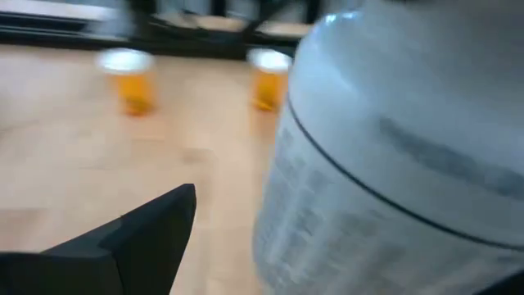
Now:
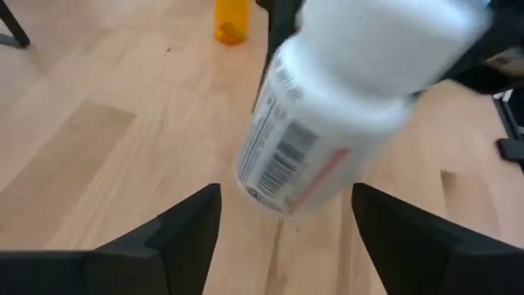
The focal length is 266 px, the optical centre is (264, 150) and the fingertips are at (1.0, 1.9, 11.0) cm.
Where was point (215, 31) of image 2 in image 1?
[121, 107]
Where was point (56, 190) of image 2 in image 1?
out of view
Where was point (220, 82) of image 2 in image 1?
[131, 154]
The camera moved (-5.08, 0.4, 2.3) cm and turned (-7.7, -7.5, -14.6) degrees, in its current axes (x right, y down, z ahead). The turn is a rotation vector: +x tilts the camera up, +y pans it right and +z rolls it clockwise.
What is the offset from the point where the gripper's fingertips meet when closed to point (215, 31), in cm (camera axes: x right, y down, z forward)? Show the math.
Same point in image 1: (121, 107)
Lens distortion: small
With the camera's turn undone = (121, 107) rotated by (7.7, 7.5, 14.6) degrees = (178, 43)
Shift in x = 178 - 215 = -37 px
Pixels from centre = 178 - 264 = -86 px
Depth = (focal length · move right - pixels from centre · move ahead) / shift = (266 · (-5.08) - (-86) · 2.3) / (-37) = (-1351.28 - (-197.8)) / (-37) = -1153.48 / (-37) = 31.2 cm
Right of the camera = (x - centre x) · depth / focal length = (215 - 264) · 31.2 / 266 = -5.7 cm
Down from the camera = (y - centre y) · depth / focal length = (31 - 150) · 31.2 / 266 = -14.0 cm
Offset = (right, down, depth) - fingertips = (-5.7, -14.0, 31.2) - (1.0, 1.9, 11.0) = (-6.7, -15.9, 20.2) cm
Is that point where the fingertips would close? no
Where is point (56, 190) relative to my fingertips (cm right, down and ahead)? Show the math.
Same point in image 1: out of view, so can't triangulate
Estimated depth ≈ 18.4 cm
Right of the camera ≈ -14.6 cm
Down from the camera ≈ 2.8 cm
Offset = (right, down, depth) - fingertips = (-14.6, 2.8, 18.4) - (1.0, 1.9, 11.0) = (-15.6, 0.9, 7.4) cm
Is that point where the fingertips would close? no
